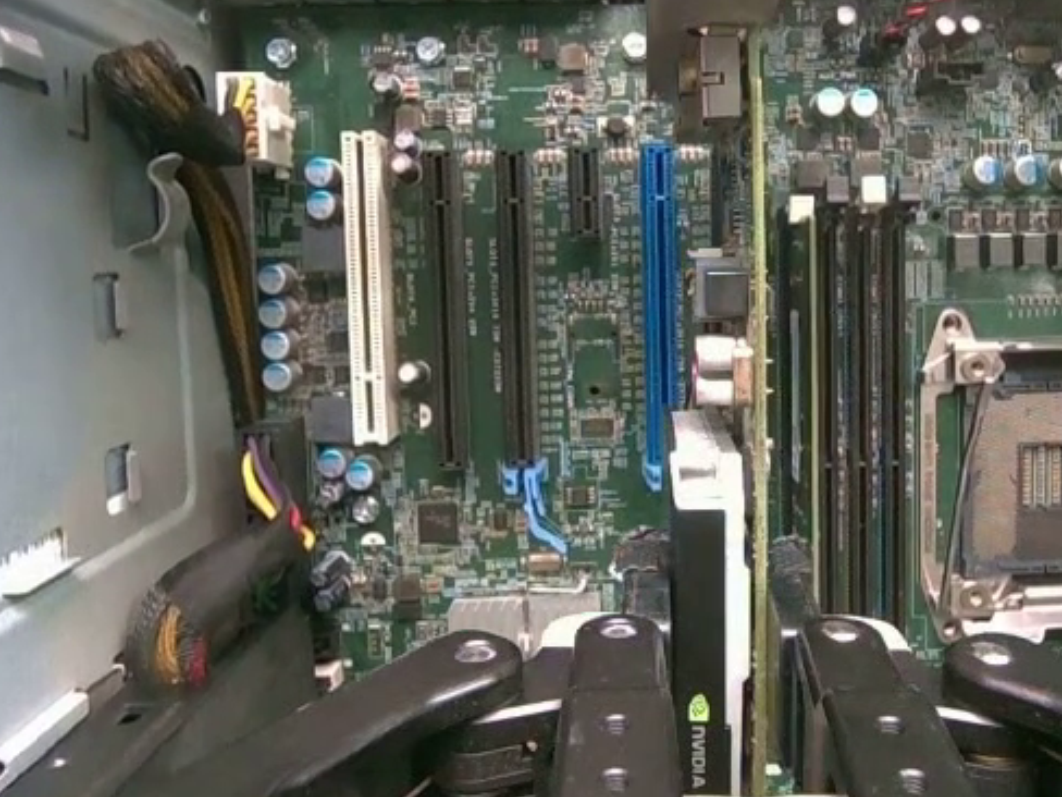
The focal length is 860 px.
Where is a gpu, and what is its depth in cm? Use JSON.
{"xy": [708, 615], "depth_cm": 12.1}
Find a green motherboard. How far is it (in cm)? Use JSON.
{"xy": [579, 432], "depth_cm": 25.3}
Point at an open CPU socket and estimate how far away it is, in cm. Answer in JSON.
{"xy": [1045, 471], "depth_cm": 26.1}
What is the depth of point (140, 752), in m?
0.156
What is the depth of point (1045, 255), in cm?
25.4
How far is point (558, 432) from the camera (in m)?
0.253
